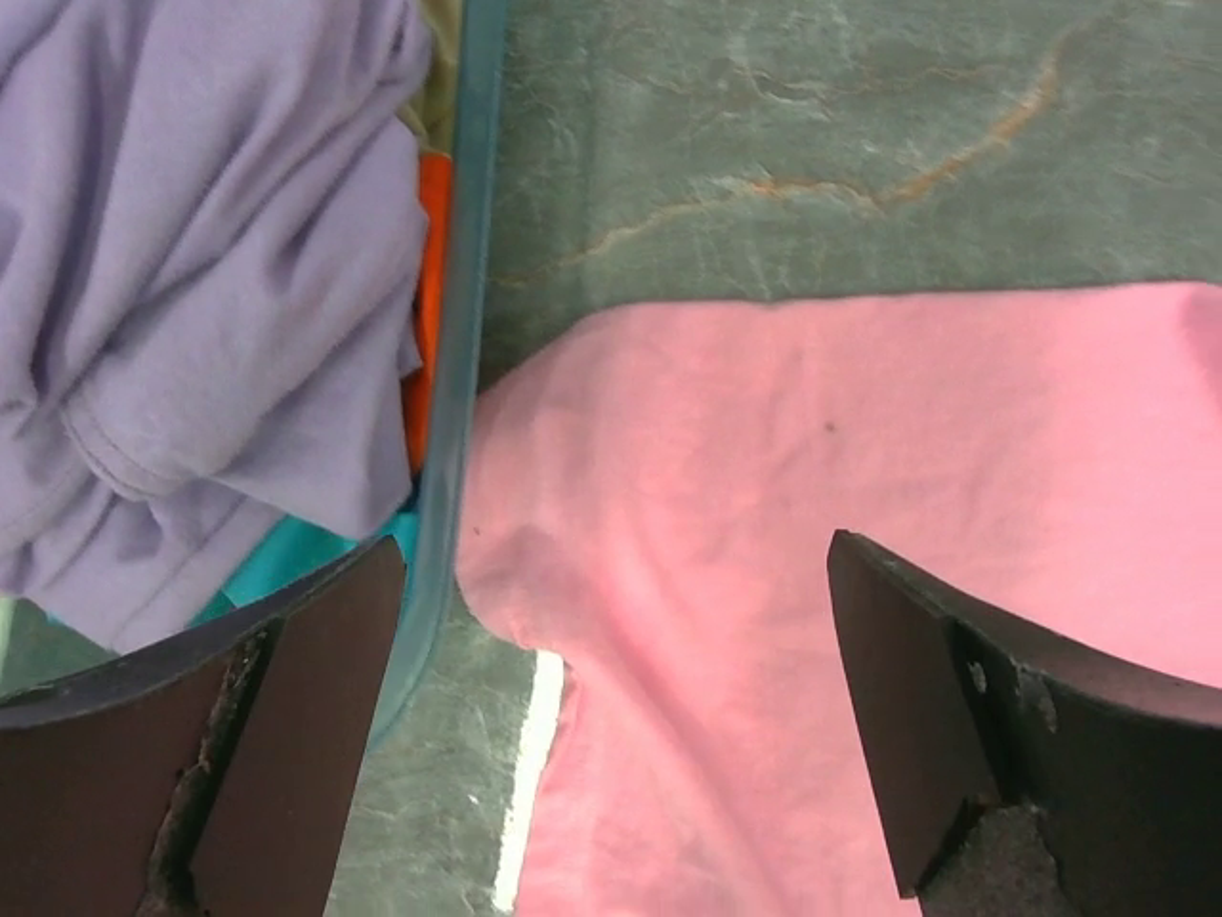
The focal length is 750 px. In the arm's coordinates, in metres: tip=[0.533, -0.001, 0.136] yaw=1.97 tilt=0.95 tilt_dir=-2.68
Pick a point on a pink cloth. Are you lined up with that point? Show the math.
Pink cloth: at (673, 463)
Spot straight below the gripper: (645, 536)
Error right in the picture ~ 0.010 m
Error up in the picture ~ 0.026 m
Picture right, in the arm's axes = (cos(yaw), sin(yaw)) = (cos(1.97), sin(1.97)) = (-0.389, 0.921)
Picture up, in the arm's axes = (-sin(yaw), cos(yaw)) = (-0.921, -0.389)
Move = error right * picture right + error up * picture up = 0.010 * (-0.389, 0.921) + 0.026 * (-0.921, -0.389) = (-0.028, -0.001) m
Goal = tip + move = (0.533, -0.001) + (-0.028, -0.001) = (0.505, -0.002) m
Distance to move = sqrt((-0.028)**2 + (-0.001)**2) = 0.028 m
Lined up (within 0.02 m)? 0.028 >= 0.02, so no
